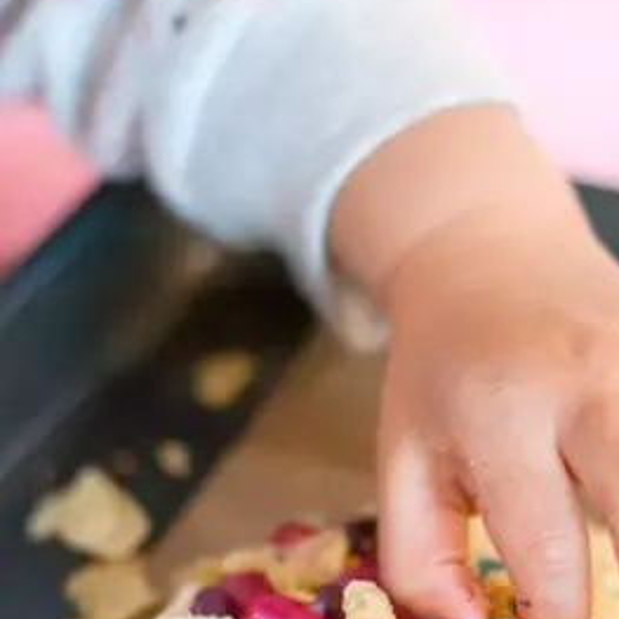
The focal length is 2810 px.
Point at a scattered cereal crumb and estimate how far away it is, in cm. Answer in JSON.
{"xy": [92, 518], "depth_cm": 60.5}
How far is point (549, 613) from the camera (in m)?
0.492
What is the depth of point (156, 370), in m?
0.645
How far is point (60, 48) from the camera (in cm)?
63.2
